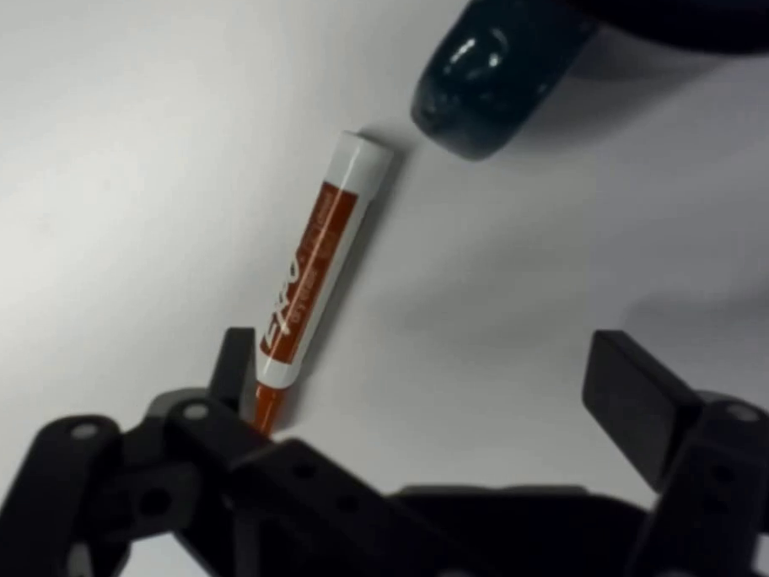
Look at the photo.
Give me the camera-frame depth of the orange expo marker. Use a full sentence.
From the viewpoint of this photo, the orange expo marker is 202 millimetres away.
